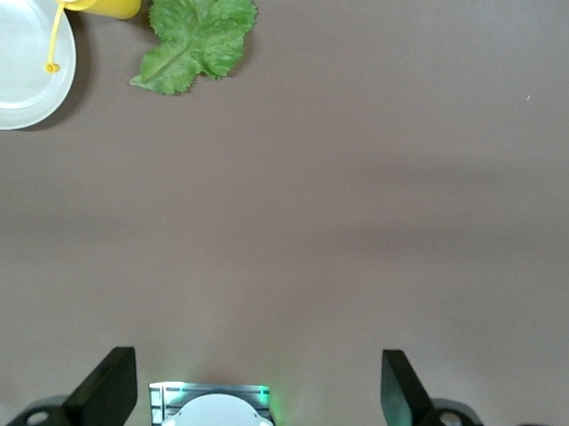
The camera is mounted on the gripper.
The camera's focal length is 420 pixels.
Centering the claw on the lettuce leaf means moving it 8.7 centimetres left and 24.2 centimetres up.
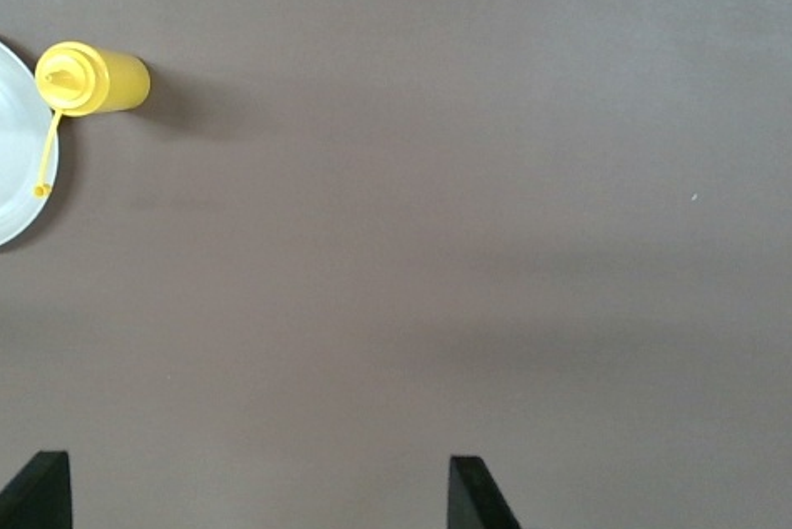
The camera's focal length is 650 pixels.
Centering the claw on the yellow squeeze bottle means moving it 12.9 centimetres left and 12.8 centimetres up.
